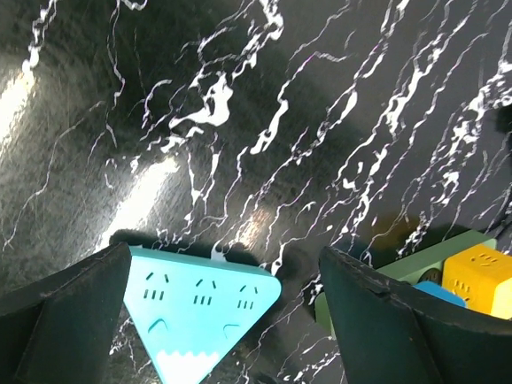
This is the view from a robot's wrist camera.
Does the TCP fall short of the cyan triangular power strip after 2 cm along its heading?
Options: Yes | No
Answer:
Yes
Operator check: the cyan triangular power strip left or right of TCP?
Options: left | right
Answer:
left
